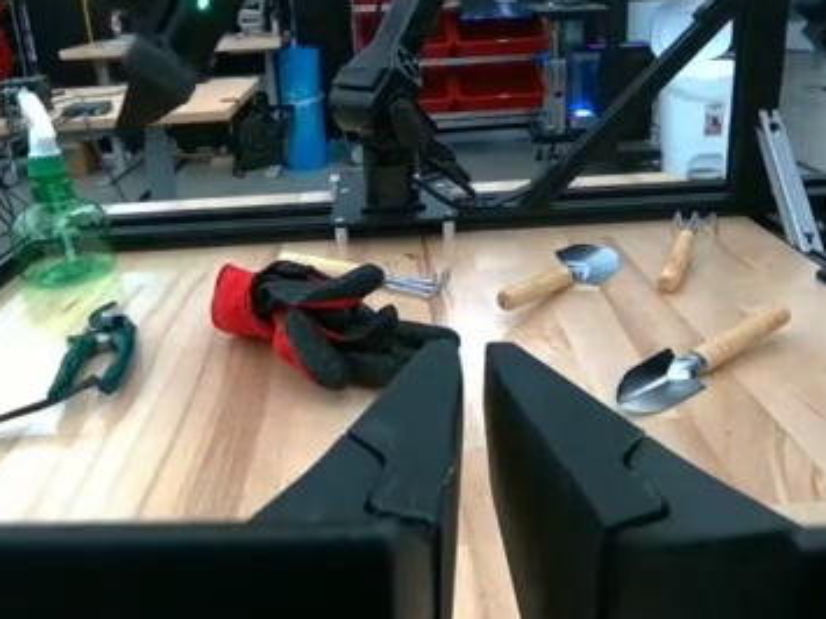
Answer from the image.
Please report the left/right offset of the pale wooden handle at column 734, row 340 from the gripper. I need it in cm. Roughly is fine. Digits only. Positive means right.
+20
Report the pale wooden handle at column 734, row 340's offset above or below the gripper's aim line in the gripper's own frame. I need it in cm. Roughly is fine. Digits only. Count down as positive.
+16
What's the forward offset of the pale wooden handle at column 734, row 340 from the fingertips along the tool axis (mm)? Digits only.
340
